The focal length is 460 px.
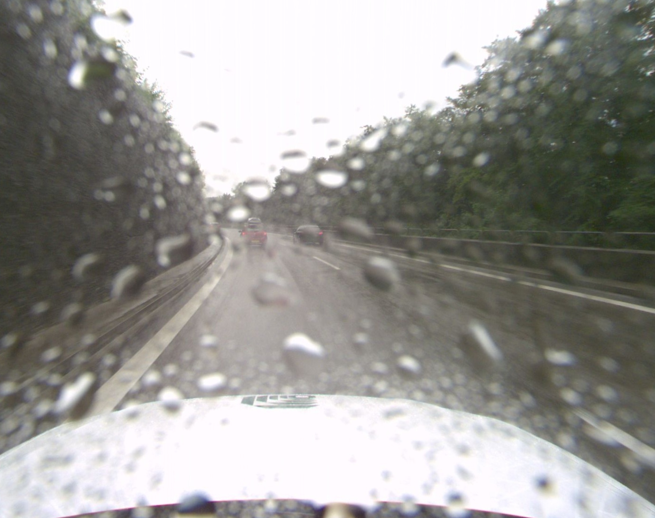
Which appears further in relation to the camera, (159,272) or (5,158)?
(159,272)

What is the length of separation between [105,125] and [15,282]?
21.0ft

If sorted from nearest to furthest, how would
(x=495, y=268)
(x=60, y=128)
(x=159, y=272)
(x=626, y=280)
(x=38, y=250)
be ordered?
(x=38, y=250) < (x=60, y=128) < (x=626, y=280) < (x=159, y=272) < (x=495, y=268)

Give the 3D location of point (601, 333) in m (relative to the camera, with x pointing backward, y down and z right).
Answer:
(-6.74, 0.95, 3.63)

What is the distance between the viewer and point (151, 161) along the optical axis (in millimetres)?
15320

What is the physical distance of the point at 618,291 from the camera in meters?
10.4

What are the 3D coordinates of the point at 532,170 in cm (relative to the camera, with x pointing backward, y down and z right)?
(-3219, -598, 1354)

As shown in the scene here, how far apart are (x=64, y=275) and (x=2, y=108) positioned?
101 inches

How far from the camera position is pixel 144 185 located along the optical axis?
1297 cm

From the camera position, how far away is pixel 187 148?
2780 centimetres

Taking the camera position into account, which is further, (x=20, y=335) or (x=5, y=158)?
(x=5, y=158)

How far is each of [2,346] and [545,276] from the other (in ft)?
40.4

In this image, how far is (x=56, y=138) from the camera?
7.43 metres

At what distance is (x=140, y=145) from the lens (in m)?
14.1

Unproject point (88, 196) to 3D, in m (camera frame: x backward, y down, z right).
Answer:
(-8.24, -1.19, -4.63)

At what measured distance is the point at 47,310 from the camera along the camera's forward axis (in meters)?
5.77

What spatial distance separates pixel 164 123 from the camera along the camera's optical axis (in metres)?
19.7

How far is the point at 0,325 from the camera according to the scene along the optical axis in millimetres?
4775

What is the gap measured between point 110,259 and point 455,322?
640 centimetres

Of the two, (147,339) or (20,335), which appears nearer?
(20,335)

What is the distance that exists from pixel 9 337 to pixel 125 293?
408 centimetres

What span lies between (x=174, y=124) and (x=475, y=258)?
14.3 m

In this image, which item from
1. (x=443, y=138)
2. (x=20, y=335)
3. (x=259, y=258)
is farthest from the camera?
(x=443, y=138)
